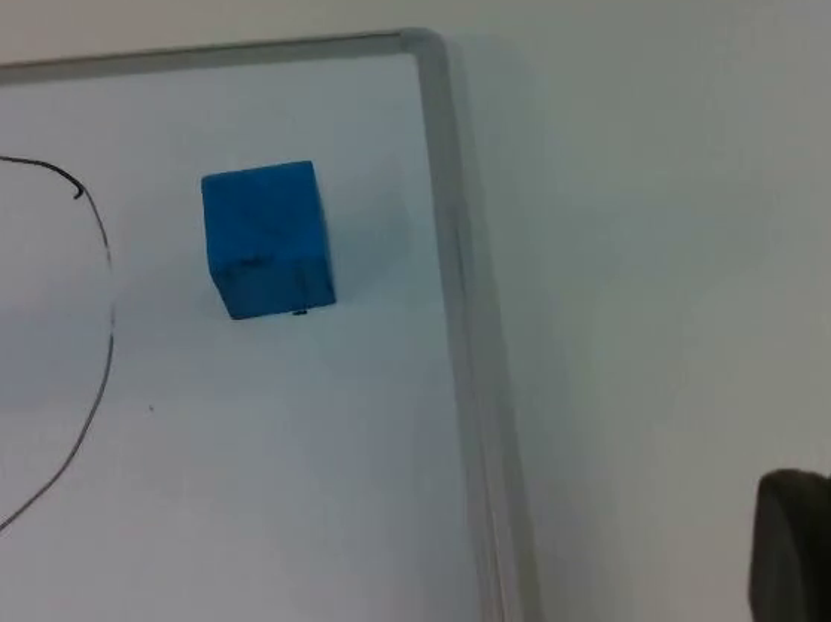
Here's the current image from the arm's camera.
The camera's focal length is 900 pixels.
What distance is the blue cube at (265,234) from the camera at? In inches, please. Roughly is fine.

15 in

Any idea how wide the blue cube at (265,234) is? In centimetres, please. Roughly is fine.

5 cm

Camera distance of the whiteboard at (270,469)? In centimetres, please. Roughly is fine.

40 cm

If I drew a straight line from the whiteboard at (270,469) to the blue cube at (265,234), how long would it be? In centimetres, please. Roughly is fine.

10 cm

